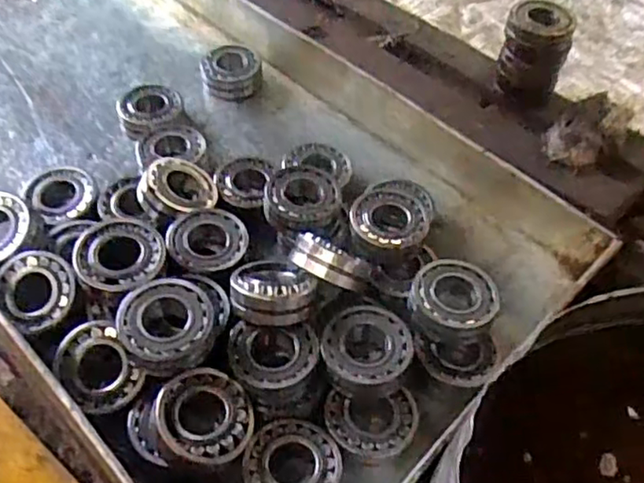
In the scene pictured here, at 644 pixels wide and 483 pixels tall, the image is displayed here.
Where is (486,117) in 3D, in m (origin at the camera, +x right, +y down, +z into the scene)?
(0.326, -0.246, 1.265)

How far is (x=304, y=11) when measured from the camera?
1421 millimetres

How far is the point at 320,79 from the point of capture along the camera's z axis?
1180mm

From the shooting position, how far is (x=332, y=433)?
75.9 centimetres

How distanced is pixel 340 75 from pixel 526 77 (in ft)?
1.126

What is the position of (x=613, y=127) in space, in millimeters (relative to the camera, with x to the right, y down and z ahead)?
(529, -207, 1170)

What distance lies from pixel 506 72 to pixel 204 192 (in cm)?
64.7

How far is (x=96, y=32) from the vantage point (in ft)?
4.211

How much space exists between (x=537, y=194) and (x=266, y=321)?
1.539ft

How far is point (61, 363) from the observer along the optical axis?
76.8 centimetres

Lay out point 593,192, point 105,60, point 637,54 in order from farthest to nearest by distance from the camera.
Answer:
point 637,54 > point 105,60 > point 593,192

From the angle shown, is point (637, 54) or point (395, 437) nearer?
point (395, 437)

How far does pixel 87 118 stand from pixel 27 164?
144 mm

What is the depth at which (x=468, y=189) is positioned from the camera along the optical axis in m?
1.057

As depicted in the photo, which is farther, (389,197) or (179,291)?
(389,197)

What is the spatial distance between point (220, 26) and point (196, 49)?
9.6 cm

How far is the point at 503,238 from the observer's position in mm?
1020

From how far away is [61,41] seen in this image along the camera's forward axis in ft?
4.124

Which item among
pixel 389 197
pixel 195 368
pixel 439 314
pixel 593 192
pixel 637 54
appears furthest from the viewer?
pixel 637 54

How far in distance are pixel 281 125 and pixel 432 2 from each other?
2.583 ft

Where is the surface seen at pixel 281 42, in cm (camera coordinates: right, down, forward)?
(-8.0, -38.6, 121.3)

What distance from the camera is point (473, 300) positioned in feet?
2.793

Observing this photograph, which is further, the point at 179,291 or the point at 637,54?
the point at 637,54
